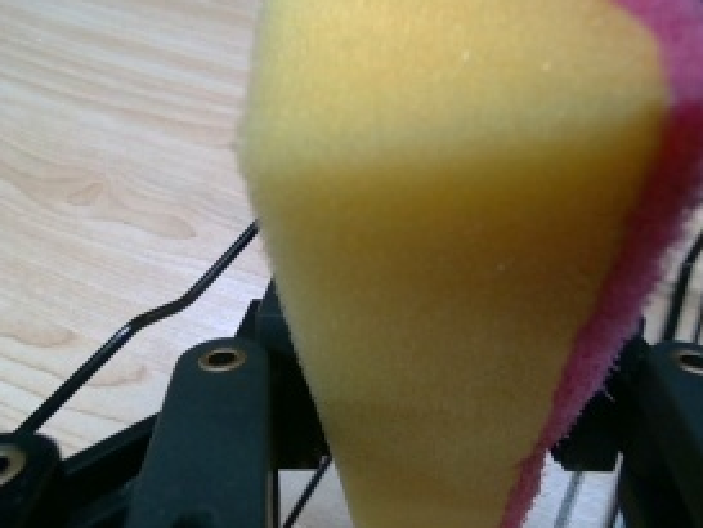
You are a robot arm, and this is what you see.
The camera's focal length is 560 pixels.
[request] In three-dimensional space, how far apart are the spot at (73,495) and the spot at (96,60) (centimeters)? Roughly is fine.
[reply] 31 centimeters.
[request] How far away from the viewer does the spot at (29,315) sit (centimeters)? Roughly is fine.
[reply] 21 centimeters.
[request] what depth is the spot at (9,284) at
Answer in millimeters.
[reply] 222 millimeters.
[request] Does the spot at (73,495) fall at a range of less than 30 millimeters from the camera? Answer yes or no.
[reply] No.
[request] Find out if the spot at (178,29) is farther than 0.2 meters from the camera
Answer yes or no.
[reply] Yes.
